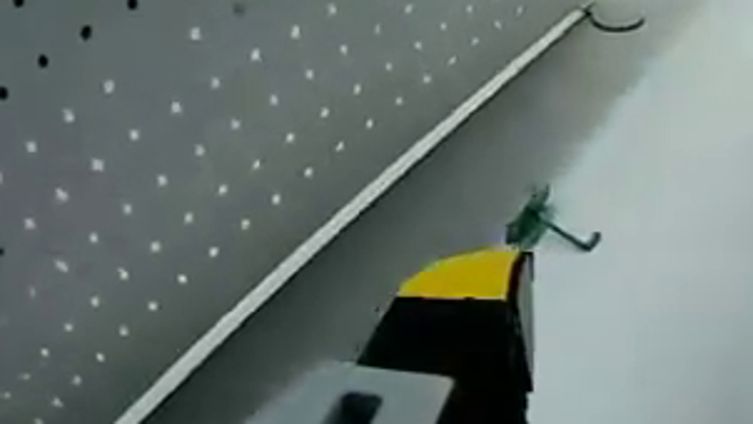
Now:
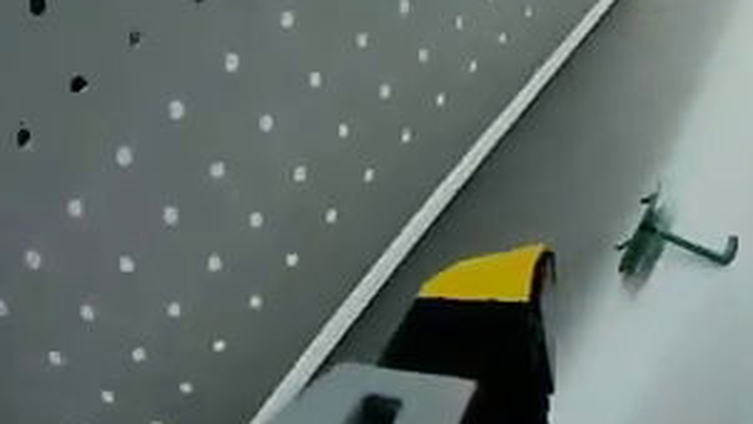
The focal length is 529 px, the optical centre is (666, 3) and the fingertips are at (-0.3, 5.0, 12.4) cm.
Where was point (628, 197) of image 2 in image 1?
[528, 193]
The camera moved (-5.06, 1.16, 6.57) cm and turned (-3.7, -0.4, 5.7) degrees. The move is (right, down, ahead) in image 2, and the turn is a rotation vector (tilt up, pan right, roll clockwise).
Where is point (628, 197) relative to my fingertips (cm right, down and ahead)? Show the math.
Same point in image 1: (528, 193)
Lens distortion: too large to triangulate
Depth by eye ≈ 23.4 cm
Right of the camera ≈ -1.8 cm
Down from the camera ≈ 9.0 cm
Offset = (right, down, depth) - fingertips = (-1.8, 9.0, 23.4) - (-0.3, 5.0, 12.4) = (-1.5, 4.0, 11.0) cm
Would closing now pinch that exact spot? no
